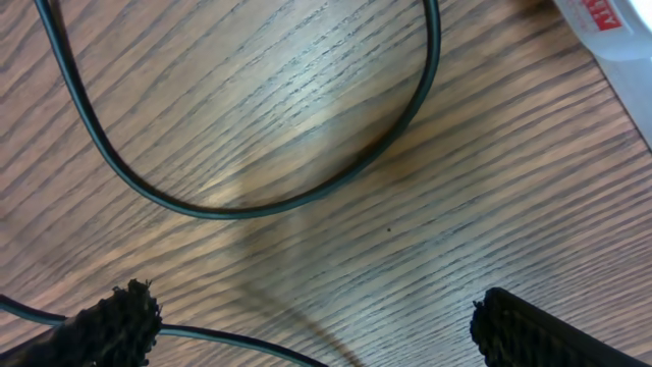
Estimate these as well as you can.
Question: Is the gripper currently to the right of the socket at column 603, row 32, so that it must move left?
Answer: No.

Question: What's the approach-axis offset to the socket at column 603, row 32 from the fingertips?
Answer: 2.6cm forward.

